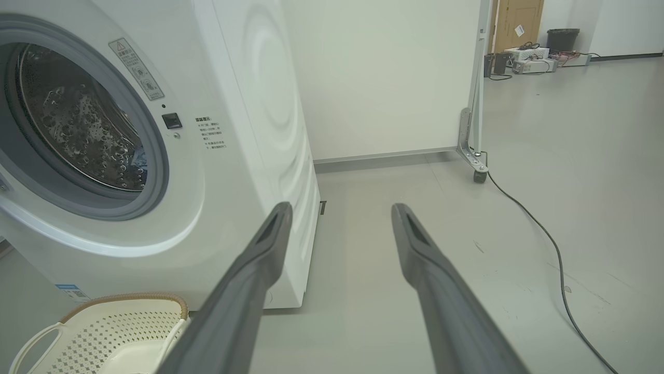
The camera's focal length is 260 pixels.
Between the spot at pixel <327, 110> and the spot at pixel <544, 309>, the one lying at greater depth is the spot at pixel <327, 110>.
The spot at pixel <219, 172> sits 37.7 centimetres from the camera.
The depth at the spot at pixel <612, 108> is 134.3 centimetres.
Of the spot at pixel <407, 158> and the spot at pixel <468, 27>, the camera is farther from the spot at pixel <407, 158>.
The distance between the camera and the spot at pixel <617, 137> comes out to 107.9 centimetres.
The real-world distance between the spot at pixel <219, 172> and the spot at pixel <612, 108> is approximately 203.6 centimetres.
